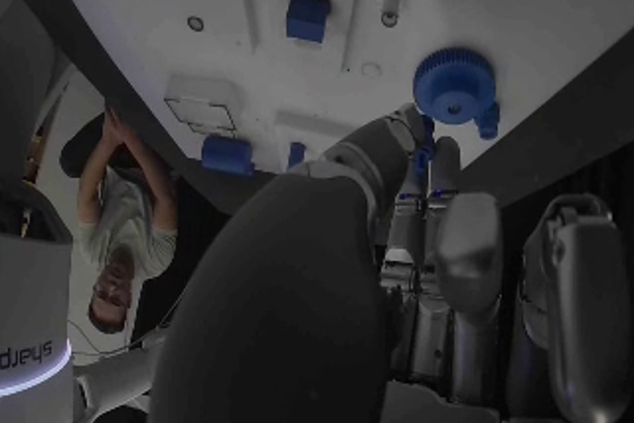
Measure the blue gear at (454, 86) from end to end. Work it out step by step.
Real size ≈ 4.4 cm
Edge pixels: (454, 48), (454, 123)
Size in pixels = 123 − 48 = 75 px
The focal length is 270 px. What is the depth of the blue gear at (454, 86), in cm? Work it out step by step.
Depth = focal length × real size / size in pixels = 270 × 4.4 / 75 = 15.8 cm
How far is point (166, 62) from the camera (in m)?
0.180
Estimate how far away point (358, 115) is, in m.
0.233
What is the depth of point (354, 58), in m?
0.175
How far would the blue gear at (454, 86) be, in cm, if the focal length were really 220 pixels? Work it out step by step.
Depth = focal length × real size / size in pixels = 220 × 4.4 / 75 = 12.9 cm
